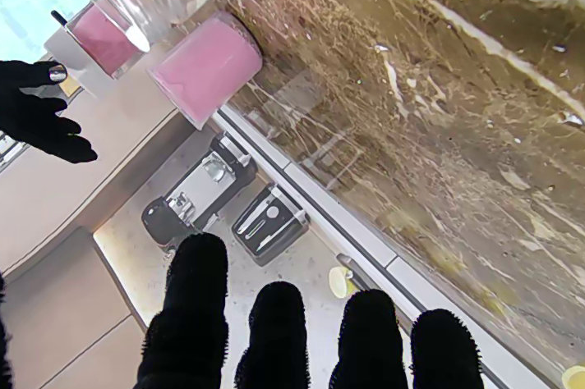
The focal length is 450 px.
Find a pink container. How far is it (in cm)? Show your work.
Location: (214, 61)
Edges: (184, 39), (234, 93)
Size in pixels = sqrt((234 - 184)**2 + (93 - 39)**2) = 74 px
True size ~ 5.7 cm
Distance from the camera = focal length * true size / size in pixels = 450 * 5.7 / 74 = 34.7 cm
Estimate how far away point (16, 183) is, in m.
0.949
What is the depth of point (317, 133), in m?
0.405
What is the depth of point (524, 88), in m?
0.160
